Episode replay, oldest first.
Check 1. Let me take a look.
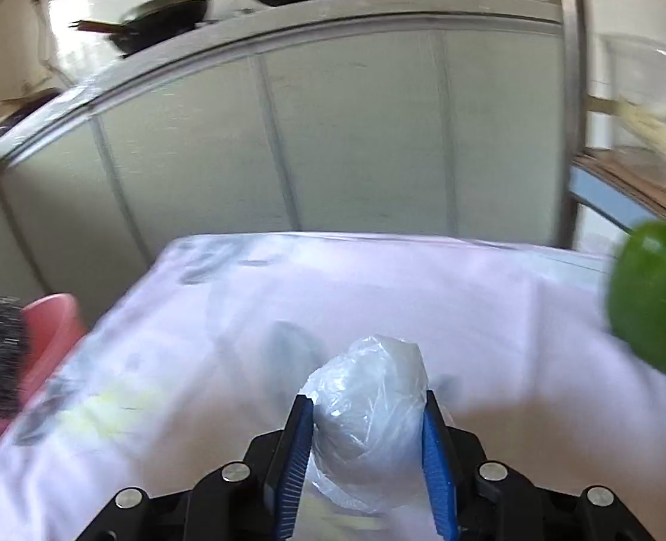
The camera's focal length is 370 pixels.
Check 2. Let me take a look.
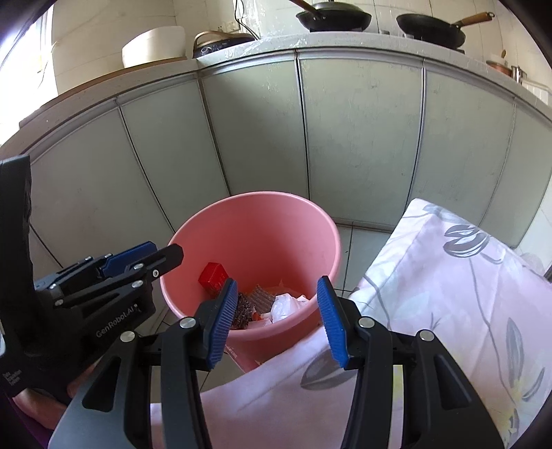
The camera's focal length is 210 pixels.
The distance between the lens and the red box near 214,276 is 12.8 inches.
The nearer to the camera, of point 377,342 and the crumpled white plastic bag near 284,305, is point 377,342.
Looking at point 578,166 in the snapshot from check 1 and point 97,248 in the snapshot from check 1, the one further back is point 97,248 in the snapshot from check 1.
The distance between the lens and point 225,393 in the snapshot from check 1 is 8.5 inches.
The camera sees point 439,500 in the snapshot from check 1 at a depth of 2.9 inches.
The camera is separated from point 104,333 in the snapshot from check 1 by 11.3 inches.
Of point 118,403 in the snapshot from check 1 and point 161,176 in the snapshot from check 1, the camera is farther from point 161,176 in the snapshot from check 1.
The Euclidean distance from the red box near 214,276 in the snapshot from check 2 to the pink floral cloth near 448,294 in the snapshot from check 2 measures 12.9 inches.
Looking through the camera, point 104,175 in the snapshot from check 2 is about 15.7 inches away.
